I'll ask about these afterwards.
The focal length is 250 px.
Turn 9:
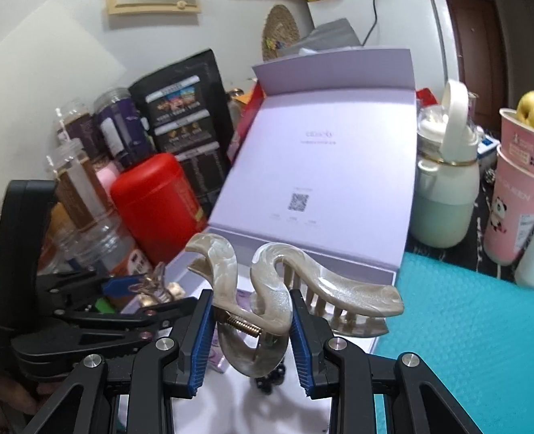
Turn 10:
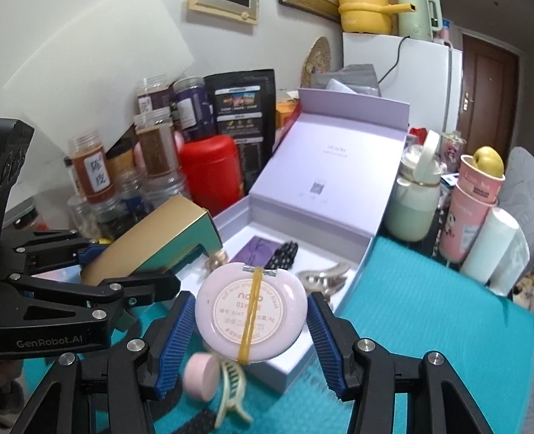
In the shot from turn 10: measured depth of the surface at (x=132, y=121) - 39.1 cm
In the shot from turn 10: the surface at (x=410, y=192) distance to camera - 35.3 cm
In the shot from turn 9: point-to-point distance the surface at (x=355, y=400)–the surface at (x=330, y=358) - 2.2 cm
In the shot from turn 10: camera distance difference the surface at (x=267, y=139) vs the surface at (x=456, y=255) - 13.6 cm
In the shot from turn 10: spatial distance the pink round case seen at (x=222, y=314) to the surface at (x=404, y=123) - 43.5 cm
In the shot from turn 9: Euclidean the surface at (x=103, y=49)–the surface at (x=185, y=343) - 49.1 cm
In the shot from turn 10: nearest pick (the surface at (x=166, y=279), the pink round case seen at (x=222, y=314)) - The pink round case seen at (x=222, y=314)
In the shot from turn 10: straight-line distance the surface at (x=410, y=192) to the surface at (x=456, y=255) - 14.8 cm
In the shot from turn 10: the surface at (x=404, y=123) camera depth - 37.5 cm
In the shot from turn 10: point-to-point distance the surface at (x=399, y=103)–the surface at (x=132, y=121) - 48.0 cm
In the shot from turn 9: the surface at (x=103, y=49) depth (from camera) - 29.8 cm
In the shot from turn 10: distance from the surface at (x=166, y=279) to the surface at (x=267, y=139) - 39.0 cm
